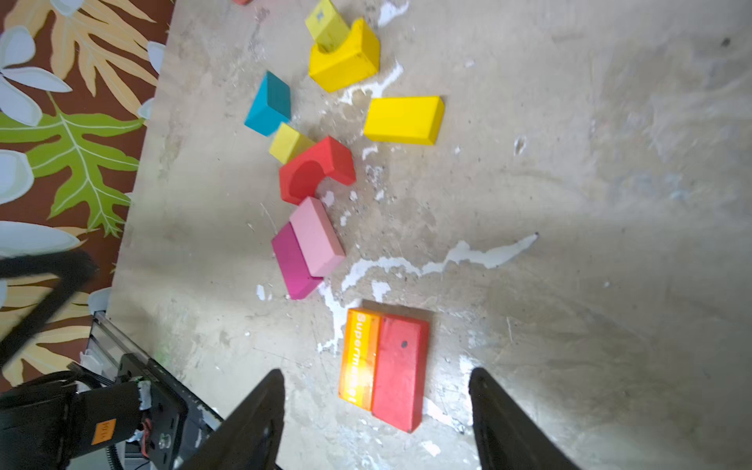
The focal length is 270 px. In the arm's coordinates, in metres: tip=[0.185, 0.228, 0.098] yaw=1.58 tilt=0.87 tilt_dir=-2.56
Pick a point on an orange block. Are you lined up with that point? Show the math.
Orange block: pixel (364, 320)
Spot straight below the gripper: (448, 348)
Offset right in the picture ~ -0.053 m
Offset up in the picture ~ 0.014 m
Picture right, in the arm's axes = (cos(yaw), sin(yaw)) = (cos(1.58), sin(1.58)) = (-0.009, 1.000)
Picture up, in the arm's axes = (-sin(yaw), cos(yaw)) = (-1.000, -0.009)
Move = offset right * picture right + offset up * picture up = -0.053 * (-0.009, 1.000) + 0.014 * (-1.000, -0.009) = (-0.014, -0.053) m
Goal = tip + move = (0.185, 0.228) + (-0.014, -0.053) = (0.171, 0.175) m
Length of the move = sqrt((-0.014)**2 + (-0.053)**2) = 0.055 m
Lined up (within 0.02 m)? 0.055 >= 0.02, so no
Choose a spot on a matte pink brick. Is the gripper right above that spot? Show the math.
Matte pink brick: pixel (322, 250)
Spot straight below the gripper: (448, 348)
Offset right in the picture ~ -0.093 m
Offset up in the picture ~ 0.065 m
Picture right, in the arm's axes = (cos(yaw), sin(yaw)) = (cos(1.58), sin(1.58)) = (-0.009, 1.000)
Picture up, in the arm's axes = (-sin(yaw), cos(yaw)) = (-1.000, -0.009)
Move = offset right * picture right + offset up * picture up = -0.093 * (-0.009, 1.000) + 0.065 * (-1.000, -0.009) = (-0.064, -0.094) m
Goal = tip + move = (0.185, 0.228) + (-0.064, -0.094) = (0.121, 0.134) m
Length of the move = sqrt((-0.064)**2 + (-0.094)**2) = 0.114 m
Lined up (within 0.02 m)? 0.114 >= 0.02, so no
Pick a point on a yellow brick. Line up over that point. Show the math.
Yellow brick: pixel (403, 120)
Spot straight below the gripper: (448, 348)
Offset right in the picture ~ -0.017 m
Offset up in the picture ~ 0.147 m
Picture right, in the arm's axes = (cos(yaw), sin(yaw)) = (cos(1.58), sin(1.58)) = (-0.009, 1.000)
Picture up, in the arm's axes = (-sin(yaw), cos(yaw)) = (-1.000, -0.009)
Move = offset right * picture right + offset up * picture up = -0.017 * (-0.009, 1.000) + 0.147 * (-1.000, -0.009) = (-0.147, -0.018) m
Goal = tip + move = (0.185, 0.228) + (-0.147, -0.018) = (0.038, 0.210) m
Length of the move = sqrt((-0.147)**2 + (-0.018)**2) = 0.148 m
Lined up already (within 0.02 m)? 0.148 >= 0.02, so no
